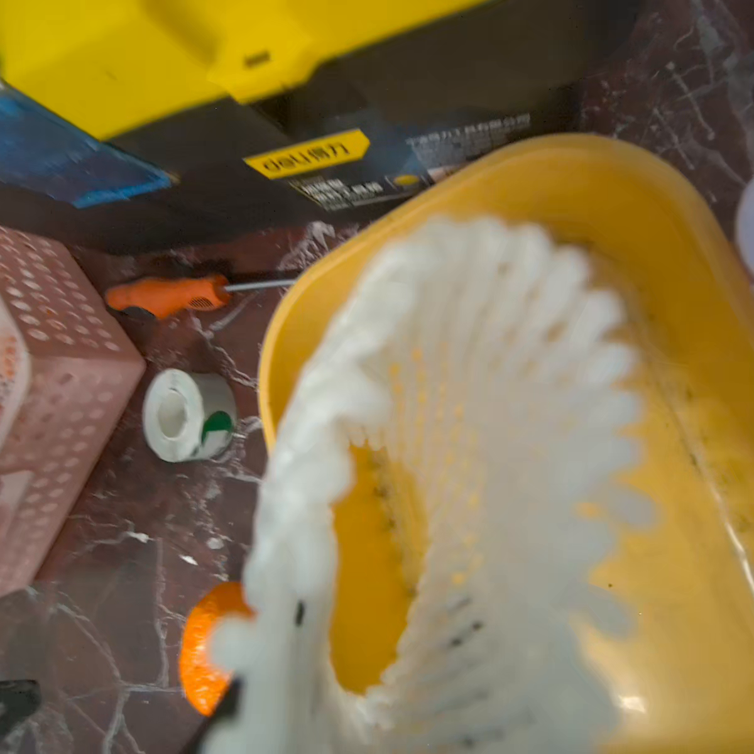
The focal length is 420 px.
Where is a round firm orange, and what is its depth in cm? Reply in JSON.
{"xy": [205, 682], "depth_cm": 21.6}
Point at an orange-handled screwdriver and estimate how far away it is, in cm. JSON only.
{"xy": [163, 296], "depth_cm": 27.8}
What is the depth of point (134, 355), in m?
0.31
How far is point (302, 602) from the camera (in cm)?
7.8
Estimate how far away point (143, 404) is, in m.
0.32
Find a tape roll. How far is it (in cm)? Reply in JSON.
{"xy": [188, 401], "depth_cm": 25.7}
